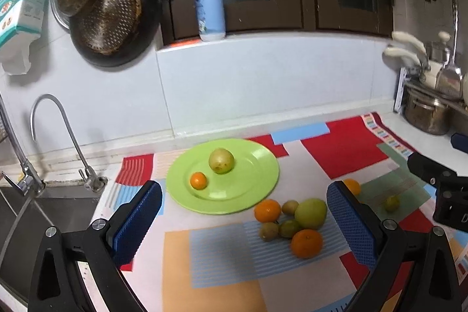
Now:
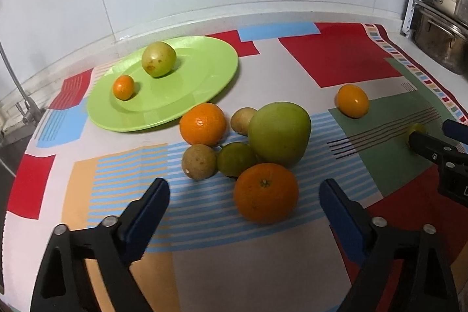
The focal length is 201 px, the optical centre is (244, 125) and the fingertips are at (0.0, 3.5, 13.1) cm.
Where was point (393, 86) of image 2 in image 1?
[381, 169]
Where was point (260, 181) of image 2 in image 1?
[305, 237]
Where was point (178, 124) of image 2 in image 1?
[248, 210]
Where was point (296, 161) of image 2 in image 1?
[320, 226]
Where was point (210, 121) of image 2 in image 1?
[274, 209]
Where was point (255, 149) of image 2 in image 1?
[299, 222]
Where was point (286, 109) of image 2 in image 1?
[315, 202]
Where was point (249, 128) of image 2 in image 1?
[296, 212]
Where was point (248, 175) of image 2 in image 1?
[299, 235]
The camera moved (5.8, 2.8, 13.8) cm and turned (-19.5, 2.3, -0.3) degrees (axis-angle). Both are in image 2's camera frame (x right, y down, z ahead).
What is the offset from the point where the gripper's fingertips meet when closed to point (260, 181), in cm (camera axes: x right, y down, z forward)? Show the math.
In image 1: (305, 237)
Lens distortion: too large to triangulate
Depth by eye ~ 11.6 cm
Right of the camera ~ 1.0 cm
Down from the camera ~ 3.4 cm
From the fingertips = (right, down, depth) - fingertips = (1.0, 3.4, 11.6) - (0.0, 3.5, 13.1) = (1.0, -0.1, -1.5) cm
Between the fingers? yes
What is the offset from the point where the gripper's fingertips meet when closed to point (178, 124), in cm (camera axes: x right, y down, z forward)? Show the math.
In image 1: (248, 210)
Lens distortion: small
Without the rotation = (248, 210) rotated by (19.5, -2.3, 0.3) degrees = (240, 137)
Shift in x = 240 - 178 = 62 px
Pixels from centre = 240 - 244 = -4 px
Depth = (focal length * move right - pixels from centre * move ahead) / shift = (201 * 5.8 - (-4) * 13.8) / 62 = (1165.8 - (-55.2)) / 62 = 1221 / 62 = 19.7 cm
Right of the camera ~ -6.8 cm
Down from the camera ~ -0.1 cm
From the fingertips = (right, down, depth) - fingertips = (-6.8, -0.1, 19.7) - (0.0, 3.5, 13.1) = (-6.8, -3.6, 6.6) cm
Between the fingers? no
